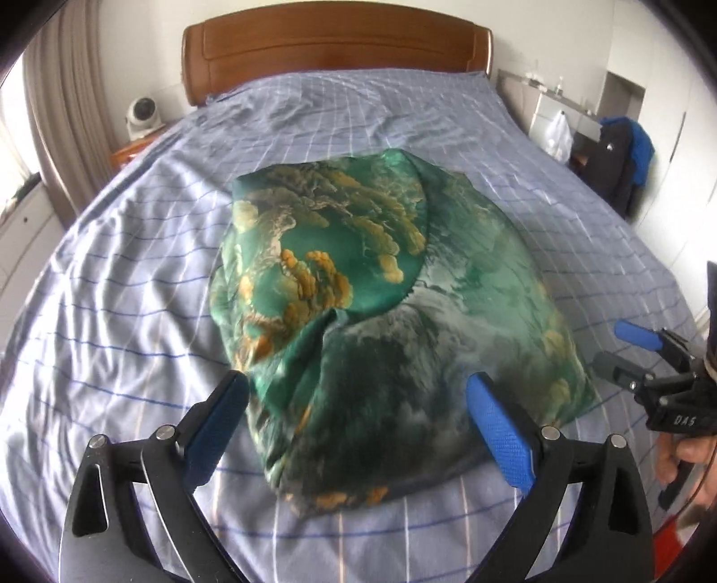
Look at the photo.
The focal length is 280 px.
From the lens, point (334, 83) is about 1.026 m away.
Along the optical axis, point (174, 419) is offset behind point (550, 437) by 0.136 m.
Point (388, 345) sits 0.127 m from the camera.
